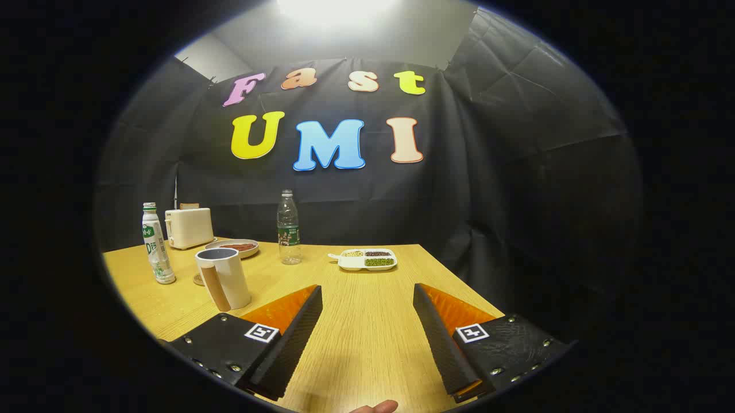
(1) Distance of the booth wall at pixel (517, 189) relative to the table at pixel (367, 343) (cm)? Use a full sentence.
Solution: The direct distance between the table at pixel (367, 343) and the booth wall at pixel (517, 189) works out to 78.4cm.
(2) I want the one farther from the camera, the booth wall at pixel (517, 189) or the table at pixel (367, 343). Use a full sentence.
Solution: In this photo, of the booth wall at pixel (517, 189) and the table at pixel (367, 343), the more distant one is the booth wall.
(3) Let me know the depth of the point at (444, 199). Report lengths in cm. Use a full sentence.
Solution: The point at (444, 199) has a depth from the camera of 88.2cm.
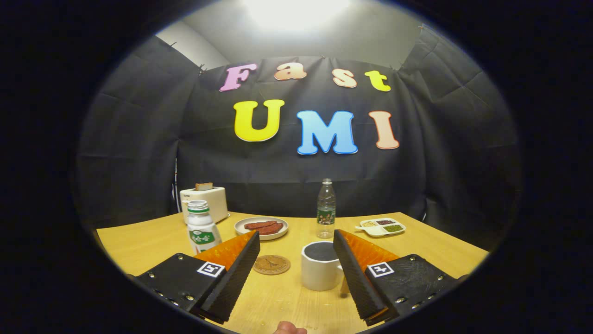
(4) Distance of the white juice bottle at pixel (202, 229) relative to the toaster at pixel (208, 196) (cm)? Use a full sentence.
Solution: The direct distance between the toaster at pixel (208, 196) and the white juice bottle at pixel (202, 229) works out to 38.1cm.
(5) I want the one farther from the camera, the white juice bottle at pixel (202, 229) or the toaster at pixel (208, 196). Use a full sentence.
Solution: In this photo, of the white juice bottle at pixel (202, 229) and the toaster at pixel (208, 196), the more distant one is the toaster.
(6) Let me know the depth of the point at (321, 254). Report lengths in cm. Use a full sentence.
Solution: The point at (321, 254) has a depth from the camera of 21.9cm.
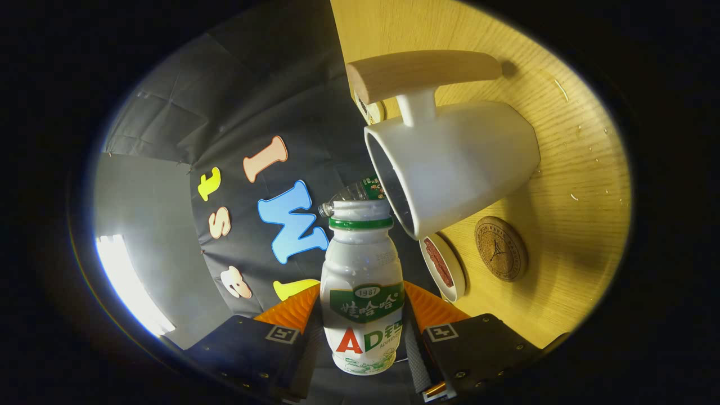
(7) Distance of the small white juice bottle at pixel (361, 293) relative to the white cup at pixel (455, 162) (cm)? Use a full sentence.
Solution: The direct distance between the white cup at pixel (455, 162) and the small white juice bottle at pixel (361, 293) works out to 9.7cm.
(8) I want the one farther from the camera, the point at (228, 130) or the white cup at pixel (455, 162). Use a full sentence.
Solution: In this photo, of the point at (228, 130) and the white cup at pixel (455, 162), the more distant one is the point at (228, 130).
(9) Let me know the depth of the point at (296, 331). Report lengths in cm. Use a full sentence.
Solution: The point at (296, 331) has a depth from the camera of 6.5cm.
